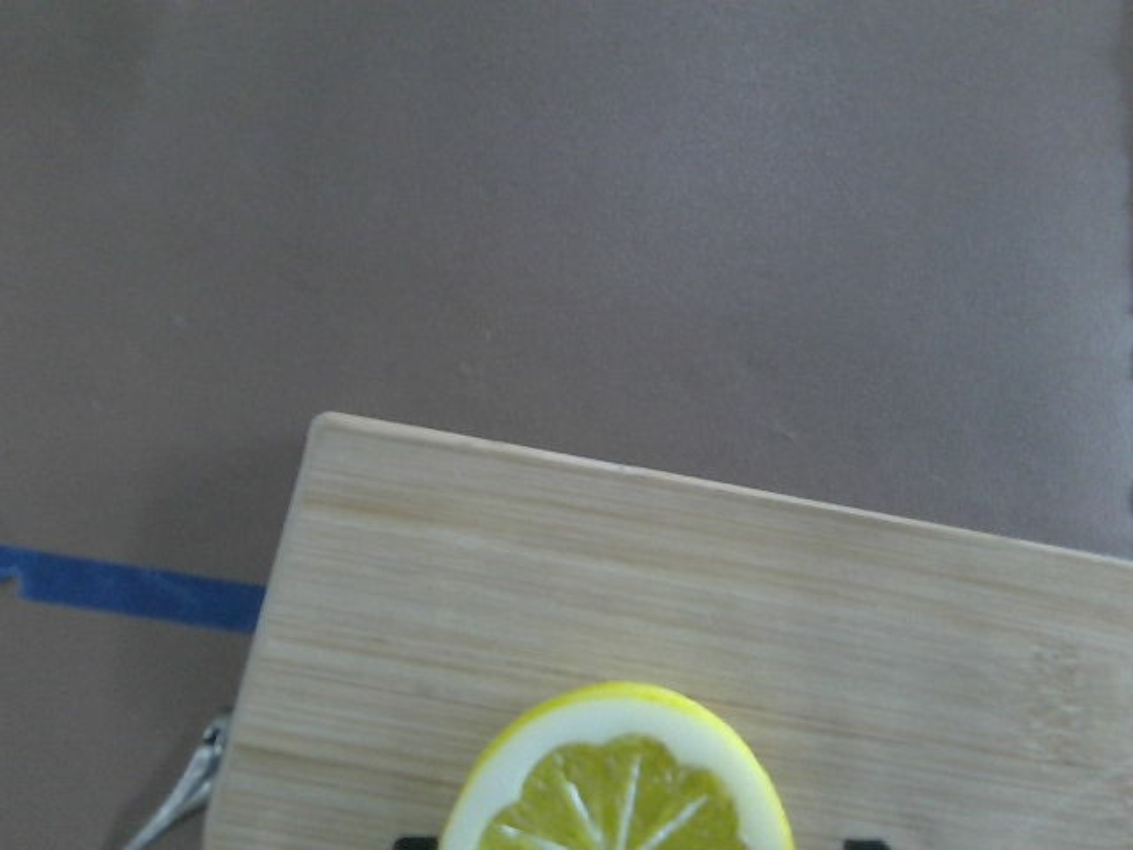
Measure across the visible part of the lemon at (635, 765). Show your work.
Physical span ≈ 4.8 cm
Opposite edges: (475, 765), (762, 765)
Apparent span = 762 - 475 = 287 px
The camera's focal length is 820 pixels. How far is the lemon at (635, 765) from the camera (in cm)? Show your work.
Depth = focal length · physical span / apparent span = 820 · 4.8 / 287 = 13.7 cm
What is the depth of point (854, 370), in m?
0.195
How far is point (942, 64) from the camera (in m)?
0.215
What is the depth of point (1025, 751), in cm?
16.1
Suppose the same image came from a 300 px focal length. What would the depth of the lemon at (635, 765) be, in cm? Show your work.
Depth = focal length · physical span / apparent span = 300 · 4.8 / 287 = 5.0 cm
